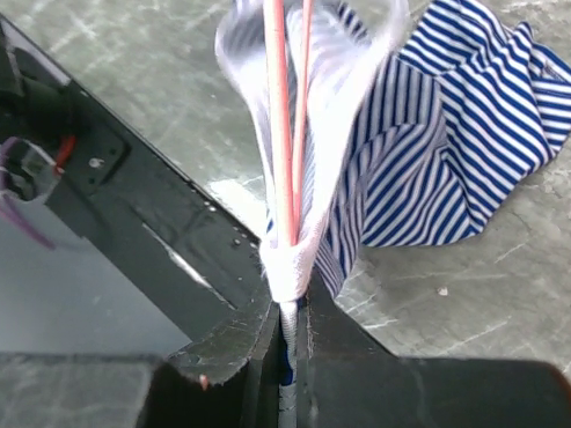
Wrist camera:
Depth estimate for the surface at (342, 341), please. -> Around 8.4 cm
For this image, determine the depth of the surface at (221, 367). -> Around 6.9 cm
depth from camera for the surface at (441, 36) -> Around 39.2 cm
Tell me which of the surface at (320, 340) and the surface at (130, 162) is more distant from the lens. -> The surface at (130, 162)
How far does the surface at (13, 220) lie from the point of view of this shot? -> Around 53.3 cm
